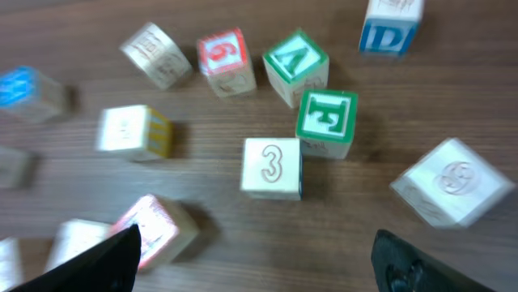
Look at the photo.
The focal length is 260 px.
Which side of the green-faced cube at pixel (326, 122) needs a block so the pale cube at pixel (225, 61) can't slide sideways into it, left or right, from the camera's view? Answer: Left.
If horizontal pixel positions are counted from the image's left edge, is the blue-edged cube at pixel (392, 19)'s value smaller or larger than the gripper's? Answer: Larger.
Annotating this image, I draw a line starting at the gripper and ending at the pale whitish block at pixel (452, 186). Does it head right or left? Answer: Right.
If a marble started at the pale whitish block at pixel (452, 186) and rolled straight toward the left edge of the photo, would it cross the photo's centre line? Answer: Yes.
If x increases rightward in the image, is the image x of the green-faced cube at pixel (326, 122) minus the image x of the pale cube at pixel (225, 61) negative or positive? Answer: Positive.
